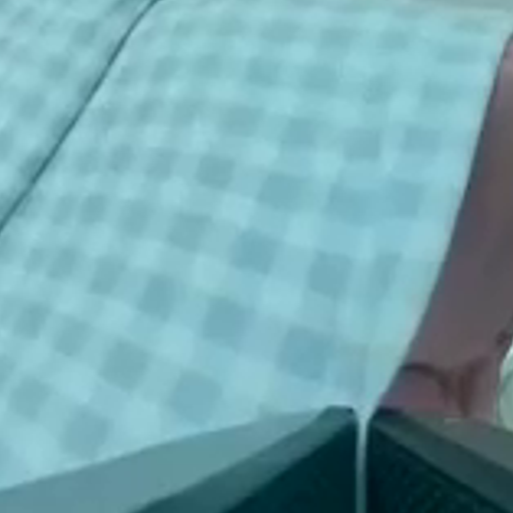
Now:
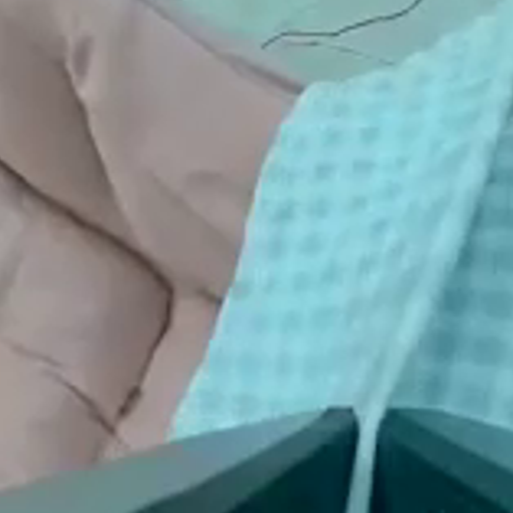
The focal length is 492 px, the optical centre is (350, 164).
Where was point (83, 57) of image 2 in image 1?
out of view
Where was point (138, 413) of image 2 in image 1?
out of view
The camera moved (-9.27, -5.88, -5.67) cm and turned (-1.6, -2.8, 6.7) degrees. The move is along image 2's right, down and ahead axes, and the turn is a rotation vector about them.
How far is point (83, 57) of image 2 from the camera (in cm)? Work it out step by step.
In image 1: out of view, so can't triangulate
Depth by eye ~ 32.2 cm
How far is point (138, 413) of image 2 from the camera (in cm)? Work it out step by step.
In image 1: out of view, so can't triangulate
Depth by eye ~ 39.0 cm
